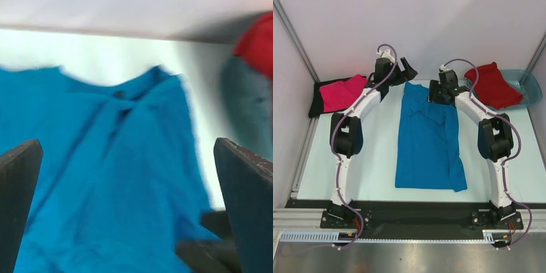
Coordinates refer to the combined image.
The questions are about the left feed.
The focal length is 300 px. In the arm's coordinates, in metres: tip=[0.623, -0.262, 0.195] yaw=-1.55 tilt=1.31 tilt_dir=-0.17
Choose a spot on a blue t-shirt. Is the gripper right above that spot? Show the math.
Blue t-shirt: at (104, 178)
Spot straight below the gripper: (22, 184)
Error right in the picture ≈ 0.089 m
Error up in the picture ≈ 0.013 m
Picture right, in the arm's axes = (cos(yaw), sin(yaw)) = (cos(-1.55), sin(-1.55)) = (0.021, -1.000)
Picture up, in the arm's axes = (-sin(yaw), cos(yaw)) = (1.000, 0.021)
Move = error right · picture right + error up · picture up = 0.089 · (0.021, -1.000) + 0.013 · (1.000, 0.021) = (0.015, -0.089) m
Target = tip + move = (0.623, -0.262) + (0.015, -0.089) = (0.638, -0.351) m
Length of the move = √(0.015² + (-0.089)²) = 0.090 m
Lined up (within 0.02 m)? 0.090 ≥ 0.02, so no
